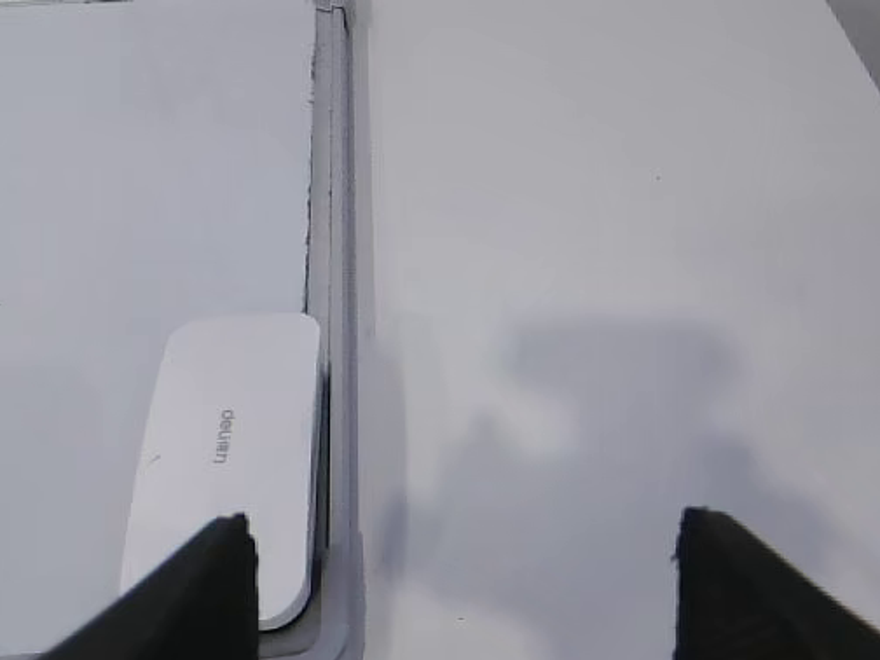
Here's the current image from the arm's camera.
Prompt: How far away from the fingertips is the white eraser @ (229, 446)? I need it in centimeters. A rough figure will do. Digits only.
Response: 20

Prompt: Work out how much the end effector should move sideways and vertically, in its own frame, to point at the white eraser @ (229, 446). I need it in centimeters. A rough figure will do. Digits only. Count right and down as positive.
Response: [-8, 7]

